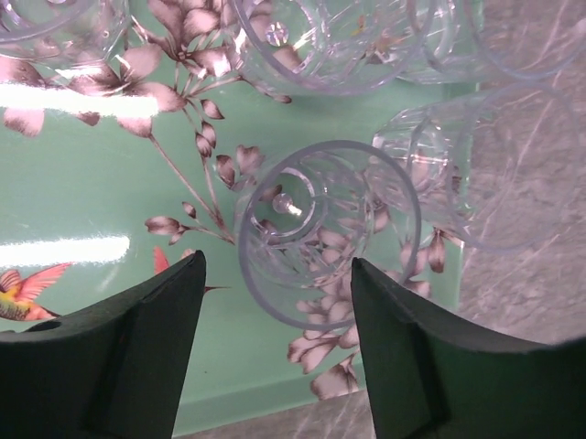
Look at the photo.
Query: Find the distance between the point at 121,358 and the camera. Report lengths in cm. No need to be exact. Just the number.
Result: 8
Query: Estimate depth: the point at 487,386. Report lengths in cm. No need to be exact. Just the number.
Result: 5
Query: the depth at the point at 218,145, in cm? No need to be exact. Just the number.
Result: 21
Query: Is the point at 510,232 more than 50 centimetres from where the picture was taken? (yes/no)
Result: no
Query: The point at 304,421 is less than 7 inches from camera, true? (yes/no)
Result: no
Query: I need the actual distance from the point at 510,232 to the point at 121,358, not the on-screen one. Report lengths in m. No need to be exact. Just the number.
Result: 0.32
